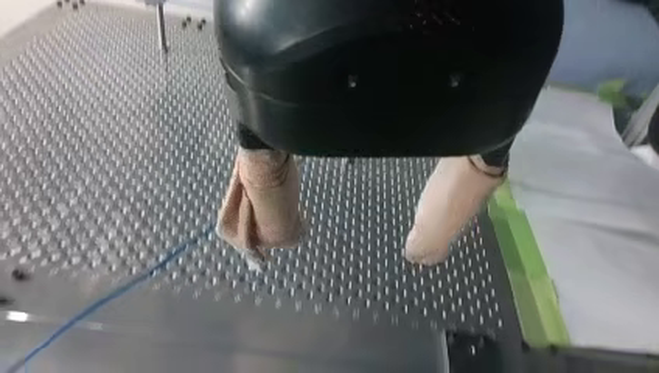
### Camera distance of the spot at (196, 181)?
58.8 cm

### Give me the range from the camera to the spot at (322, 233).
55.2 cm

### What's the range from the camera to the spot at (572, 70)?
103.7 cm

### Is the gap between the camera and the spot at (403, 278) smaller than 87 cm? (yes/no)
yes

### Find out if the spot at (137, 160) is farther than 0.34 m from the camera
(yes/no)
yes

